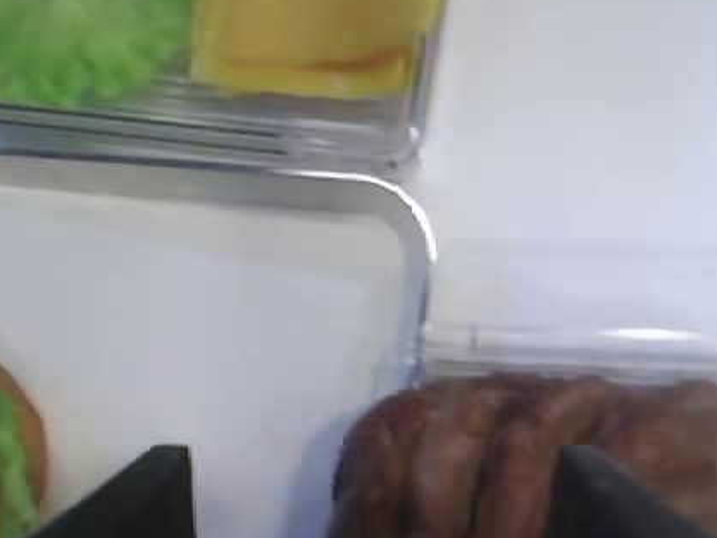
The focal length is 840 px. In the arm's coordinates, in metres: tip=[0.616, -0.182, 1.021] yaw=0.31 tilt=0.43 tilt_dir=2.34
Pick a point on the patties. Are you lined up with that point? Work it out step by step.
Patties: pixel (509, 500)
Going straight down, the gripper lands at: (449, 428)
Offset right in the picture ≈ 0.017 m
Offset up in the picture ≈ -0.019 m
Picture right, in the arm's axes = (cos(yaw), sin(yaw)) = (cos(0.31), sin(0.31)) = (0.952, 0.305)
Picture up, in the arm's axes = (-sin(yaw), cos(yaw)) = (-0.305, 0.952)
Move = offset right · picture right + offset up · picture up = 0.017 · (0.952, 0.305) + (-0.019) · (-0.305, 0.952) = (0.022, -0.013) m
Target = tip + move = (0.616, -0.182) + (0.022, -0.013) = (0.638, -0.195) m
Distance to move = √(0.022² + (-0.013)²) = 0.026 m
Lined up (within 0.02 m)? 0.026 ≥ 0.02, so no
